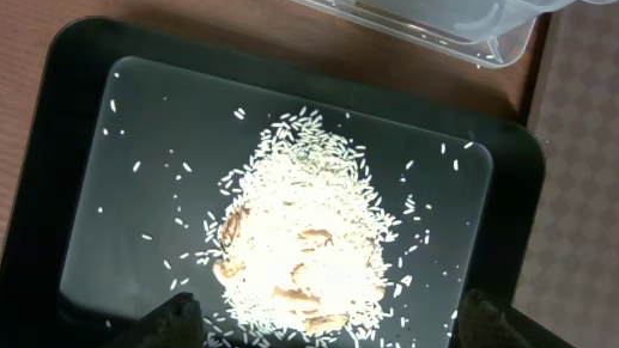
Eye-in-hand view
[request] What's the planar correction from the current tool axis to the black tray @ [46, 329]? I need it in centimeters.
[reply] 16.4 centimeters to the left; 10.8 centimeters down.
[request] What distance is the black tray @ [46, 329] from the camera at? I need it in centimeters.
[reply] 22.5 centimeters.
